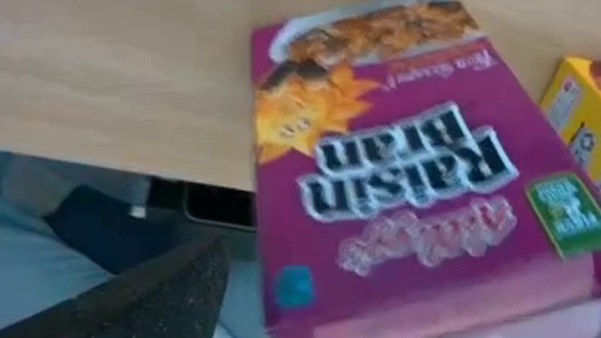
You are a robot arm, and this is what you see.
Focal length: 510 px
The distance between the lens and the pink Raisin Bran box seen at <417, 178> is 4 inches.
The Euclidean distance from the surface at <203, 313> to the pink Raisin Bran box seen at <417, 178> measures 2 inches.
Ranking the surface at <145, 129> and the shelf seen at <104, 21> by depth, the farther comes out as the surface at <145, 129>.
From the lens, the surface at <425, 80> is about 5 inches away.
The camera sees the surface at <24, 18> at a depth of 7 inches.
When the surface at <11, 110> and the surface at <425, 242> are compared by distance to the camera, the closer is the surface at <425, 242>.
